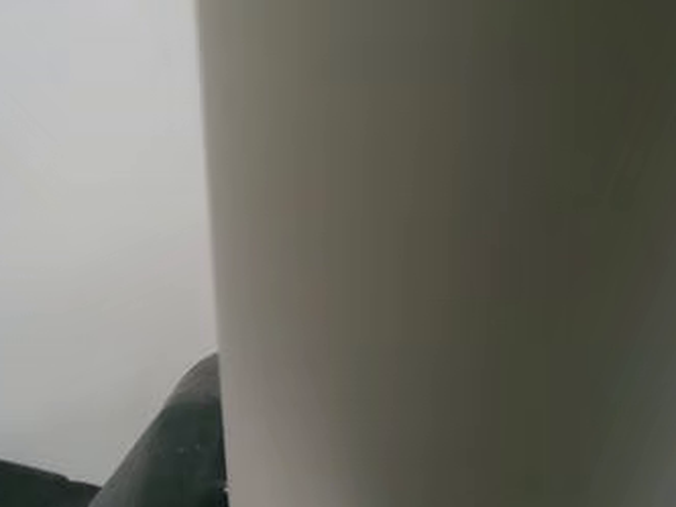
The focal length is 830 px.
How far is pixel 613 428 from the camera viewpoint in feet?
0.188

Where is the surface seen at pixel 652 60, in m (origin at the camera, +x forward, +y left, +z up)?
(0.049, -0.018, 0.011)

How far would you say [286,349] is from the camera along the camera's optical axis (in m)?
0.062

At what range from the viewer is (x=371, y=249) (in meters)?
0.056

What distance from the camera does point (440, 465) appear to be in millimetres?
59

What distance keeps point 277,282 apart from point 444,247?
0.013 metres

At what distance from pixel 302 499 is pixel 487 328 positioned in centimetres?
2.1

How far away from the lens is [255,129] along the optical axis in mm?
58

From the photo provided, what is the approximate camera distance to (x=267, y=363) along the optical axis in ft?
0.208

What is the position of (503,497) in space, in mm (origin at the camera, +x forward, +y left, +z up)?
(59, -12, -18)

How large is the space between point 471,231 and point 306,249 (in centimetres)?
1.2

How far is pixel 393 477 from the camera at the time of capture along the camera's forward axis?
60 millimetres

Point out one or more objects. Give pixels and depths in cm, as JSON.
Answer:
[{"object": "leg", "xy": [493, 312], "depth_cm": 5.5}]

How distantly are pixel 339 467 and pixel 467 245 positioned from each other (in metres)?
0.020

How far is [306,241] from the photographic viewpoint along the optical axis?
0.190ft
